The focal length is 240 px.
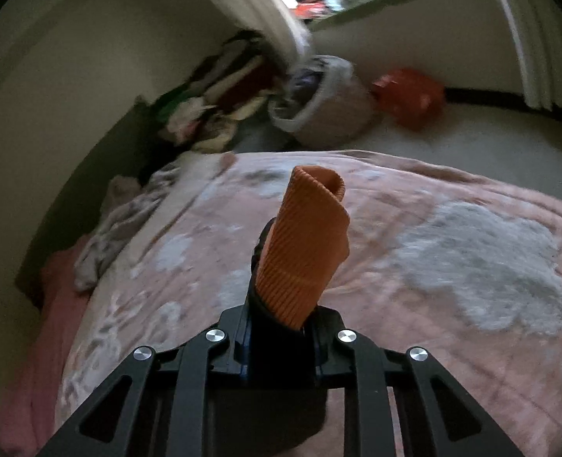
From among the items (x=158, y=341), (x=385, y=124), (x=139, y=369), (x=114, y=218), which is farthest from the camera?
(x=385, y=124)

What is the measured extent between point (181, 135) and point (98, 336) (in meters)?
1.333

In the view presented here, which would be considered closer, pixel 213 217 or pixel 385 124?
pixel 213 217

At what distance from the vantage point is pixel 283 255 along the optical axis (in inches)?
3.37

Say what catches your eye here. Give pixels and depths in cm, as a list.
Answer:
- pink bedspread [477, 255]: 11.7 cm

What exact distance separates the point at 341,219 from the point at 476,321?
0.359 feet

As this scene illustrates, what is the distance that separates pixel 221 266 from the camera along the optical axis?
0.284 m

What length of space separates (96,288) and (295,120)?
1.246 meters

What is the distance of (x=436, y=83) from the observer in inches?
33.99

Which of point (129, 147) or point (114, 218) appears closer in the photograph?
point (114, 218)

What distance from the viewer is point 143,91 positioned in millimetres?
1611

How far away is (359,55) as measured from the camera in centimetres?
105.7

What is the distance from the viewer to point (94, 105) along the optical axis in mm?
1413

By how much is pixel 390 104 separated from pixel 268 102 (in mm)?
769

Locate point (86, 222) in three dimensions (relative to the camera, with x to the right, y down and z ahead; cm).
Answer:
(-152.4, -4.9, 142.2)

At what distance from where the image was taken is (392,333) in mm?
126

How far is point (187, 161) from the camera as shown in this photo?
100.8 cm

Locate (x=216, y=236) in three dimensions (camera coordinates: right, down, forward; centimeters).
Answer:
(-9.6, 1.1, 34.7)
